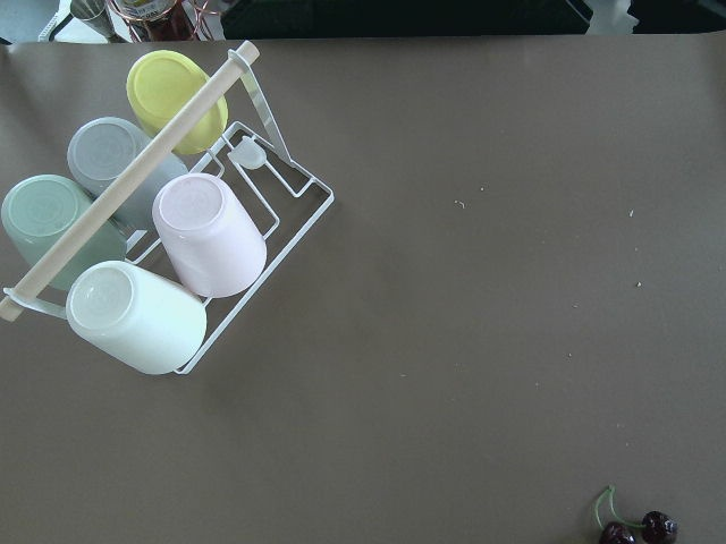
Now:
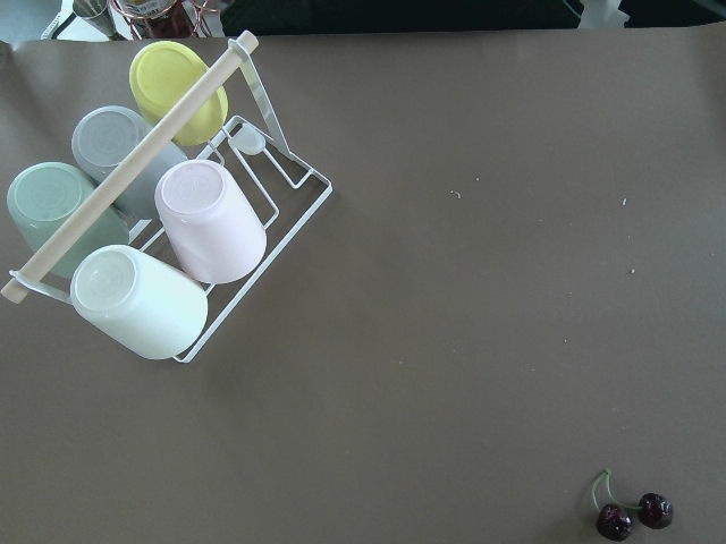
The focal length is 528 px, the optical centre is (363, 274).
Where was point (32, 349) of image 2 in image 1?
[29, 359]
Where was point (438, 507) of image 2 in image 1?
[439, 523]
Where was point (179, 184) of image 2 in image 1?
[178, 199]
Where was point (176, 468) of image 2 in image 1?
[174, 481]
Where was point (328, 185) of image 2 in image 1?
[330, 194]
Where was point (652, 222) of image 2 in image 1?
[660, 234]
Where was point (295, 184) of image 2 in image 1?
[296, 192]
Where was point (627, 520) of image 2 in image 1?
[631, 539]
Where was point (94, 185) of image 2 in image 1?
[91, 198]
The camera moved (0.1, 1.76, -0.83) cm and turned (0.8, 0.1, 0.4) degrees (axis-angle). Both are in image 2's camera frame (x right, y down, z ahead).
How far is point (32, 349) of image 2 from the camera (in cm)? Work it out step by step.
Same point in image 1: (29, 359)
Lens distortion: small
With the camera's turn undone = (29, 359) rotated by (-0.8, -0.1, -0.4) degrees = (28, 369)
Parallax in y = 369 − 349 = 20 px
Pixels from centre = 369 − 274 = 95 px
Depth = (focal length × move down − pixels from centre × move ahead) / parallax = (528 × 1.76 − 95 × (-0.83)) / 20 = (929.28 − (-78.85)) / 20 = 1008.13 / 20 = 50.4 cm
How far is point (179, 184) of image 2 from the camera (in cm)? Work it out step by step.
Same point in image 1: (178, 199)
Lens distortion: small
With the camera's turn undone = (178, 199) rotated by (-0.8, -0.1, -0.4) degrees = (177, 208)
Parallax in y = 208 − 184 = 24 px
Pixels from centre = 208 − 274 = -66 px
Depth = (focal length × move down − pixels from centre × move ahead) / parallax = (528 × 1.76 − (-66) × (-0.83)) / 24 = (929.28 − 54.78) / 24 = 874.5 / 24 = 36.4 cm
